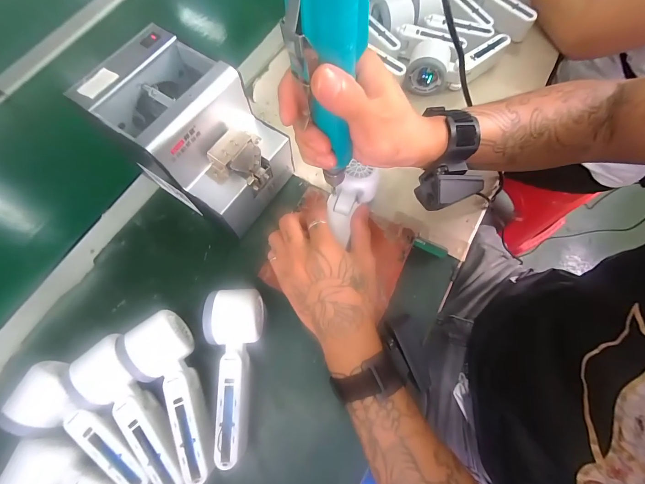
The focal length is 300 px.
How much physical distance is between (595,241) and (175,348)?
1366mm

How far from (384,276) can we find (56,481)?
364mm

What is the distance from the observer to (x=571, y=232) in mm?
1169

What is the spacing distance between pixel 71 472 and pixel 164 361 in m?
0.12

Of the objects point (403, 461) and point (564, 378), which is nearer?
point (403, 461)

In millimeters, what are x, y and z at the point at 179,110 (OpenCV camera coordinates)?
(-137, -126, 285)

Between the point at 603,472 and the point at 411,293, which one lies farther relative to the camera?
the point at 411,293

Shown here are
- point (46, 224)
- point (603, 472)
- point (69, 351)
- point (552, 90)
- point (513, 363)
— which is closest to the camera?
point (603, 472)

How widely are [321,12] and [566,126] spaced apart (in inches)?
10.88

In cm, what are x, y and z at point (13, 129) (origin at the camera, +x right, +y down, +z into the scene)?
(-109.3, -39.8, 105.0)

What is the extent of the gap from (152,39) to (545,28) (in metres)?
0.58

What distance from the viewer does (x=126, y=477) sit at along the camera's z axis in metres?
0.28

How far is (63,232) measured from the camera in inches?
55.11

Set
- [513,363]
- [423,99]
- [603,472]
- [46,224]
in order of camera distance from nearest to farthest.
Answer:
[603,472]
[513,363]
[423,99]
[46,224]

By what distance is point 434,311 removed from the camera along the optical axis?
356mm

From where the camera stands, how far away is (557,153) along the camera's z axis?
0.32 metres

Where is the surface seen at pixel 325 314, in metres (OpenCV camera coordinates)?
(0.002, 0.068, 0.279)

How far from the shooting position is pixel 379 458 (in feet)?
0.84

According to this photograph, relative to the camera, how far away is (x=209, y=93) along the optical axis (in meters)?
0.29

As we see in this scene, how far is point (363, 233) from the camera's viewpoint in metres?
0.31

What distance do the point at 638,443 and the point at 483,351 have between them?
0.22 meters

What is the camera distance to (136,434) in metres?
0.28
